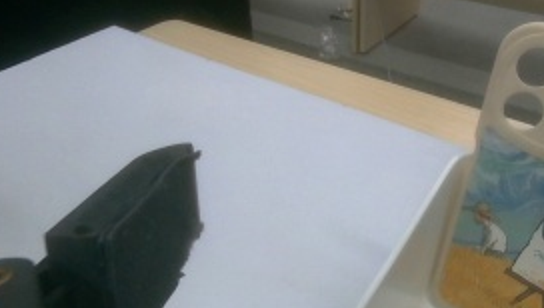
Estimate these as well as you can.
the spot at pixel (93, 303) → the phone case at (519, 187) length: 0.199m
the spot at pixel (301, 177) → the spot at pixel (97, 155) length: 0.192m
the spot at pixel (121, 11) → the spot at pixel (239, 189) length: 1.201m
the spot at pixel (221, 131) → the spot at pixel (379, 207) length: 0.177m
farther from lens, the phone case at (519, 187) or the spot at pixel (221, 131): the spot at pixel (221, 131)
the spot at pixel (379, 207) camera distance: 0.331m
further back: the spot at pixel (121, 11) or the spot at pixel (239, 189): the spot at pixel (121, 11)
